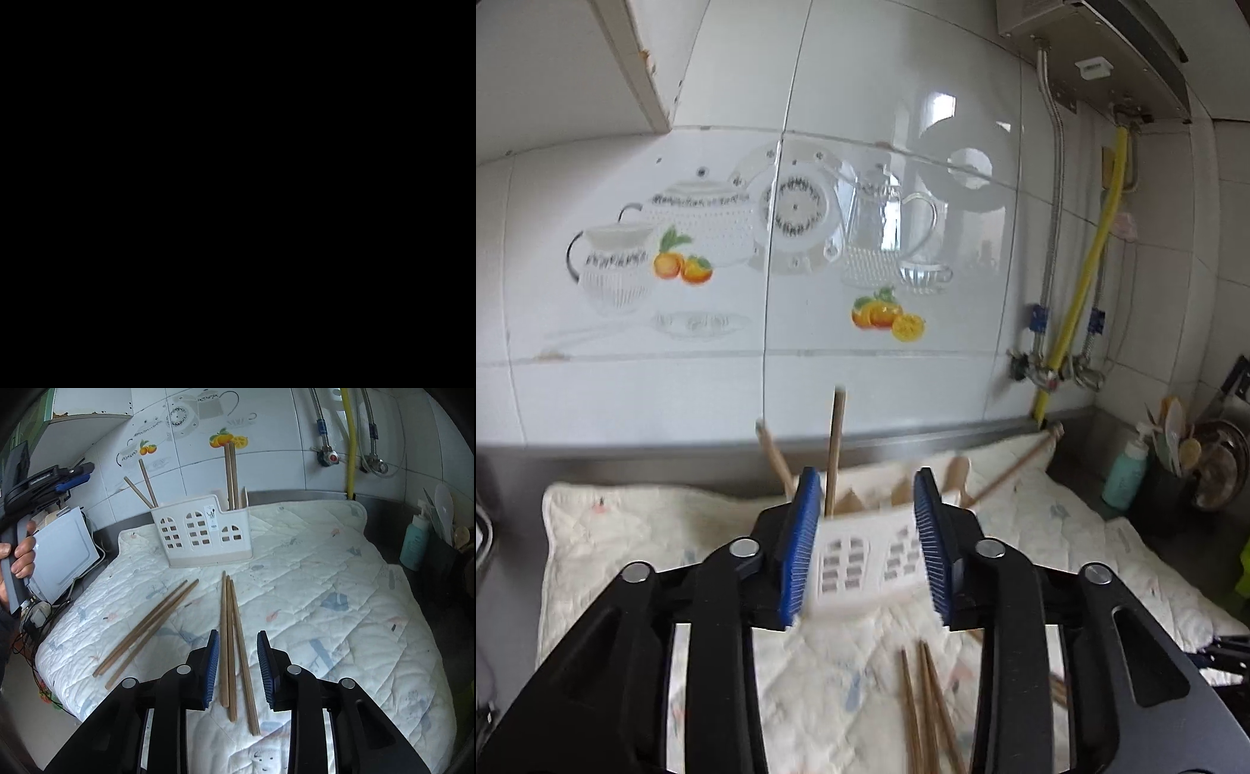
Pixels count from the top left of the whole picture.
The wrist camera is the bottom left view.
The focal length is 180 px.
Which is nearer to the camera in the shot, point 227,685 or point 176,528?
point 227,685

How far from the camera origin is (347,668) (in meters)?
0.158

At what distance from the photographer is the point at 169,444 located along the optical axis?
1.204ft

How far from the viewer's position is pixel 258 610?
253mm

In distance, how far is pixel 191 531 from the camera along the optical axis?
0.335 meters

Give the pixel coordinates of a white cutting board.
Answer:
[62, 554]

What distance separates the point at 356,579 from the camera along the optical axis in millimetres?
262

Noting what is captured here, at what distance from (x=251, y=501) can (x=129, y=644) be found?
41.8 cm

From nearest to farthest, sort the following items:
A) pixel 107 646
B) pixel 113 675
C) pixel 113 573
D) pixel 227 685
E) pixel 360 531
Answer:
1. pixel 227 685
2. pixel 113 675
3. pixel 107 646
4. pixel 360 531
5. pixel 113 573

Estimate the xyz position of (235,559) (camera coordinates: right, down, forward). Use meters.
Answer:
(-0.003, -0.063, 0.368)

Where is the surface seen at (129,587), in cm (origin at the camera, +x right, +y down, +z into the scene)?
(-24.1, -0.5, 36.3)

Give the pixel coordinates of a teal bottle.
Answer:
[414,542]

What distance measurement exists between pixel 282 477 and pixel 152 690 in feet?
1.613

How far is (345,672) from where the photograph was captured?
0.508ft

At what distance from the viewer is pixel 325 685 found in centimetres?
6.9

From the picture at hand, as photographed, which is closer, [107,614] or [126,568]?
[107,614]

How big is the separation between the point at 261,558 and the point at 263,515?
0.471ft

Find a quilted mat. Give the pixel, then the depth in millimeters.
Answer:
(311, 596), 256 millimeters

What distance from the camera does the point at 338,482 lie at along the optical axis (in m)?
0.360

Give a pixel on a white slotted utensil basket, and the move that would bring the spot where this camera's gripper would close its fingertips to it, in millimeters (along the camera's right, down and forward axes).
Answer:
(204,534), offset (-62, -144, 206)

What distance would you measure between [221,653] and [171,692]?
146 mm
